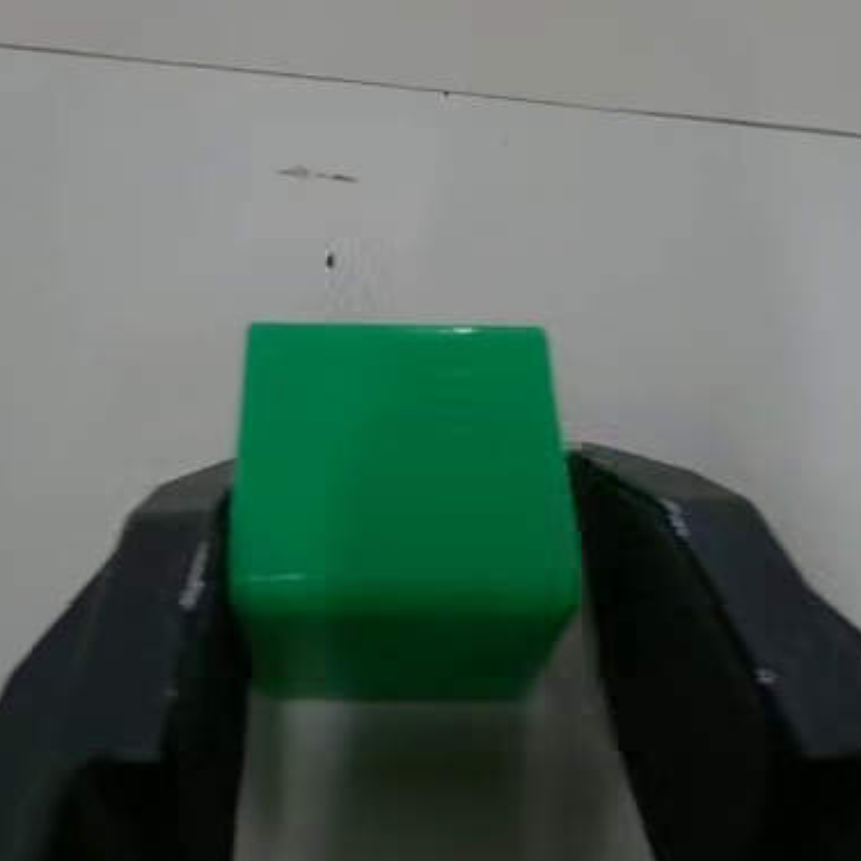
What width must the gripper clear to close on the block near 404,534?
A: 2.8 cm
B: 4.3 cm
A: 2.8 cm
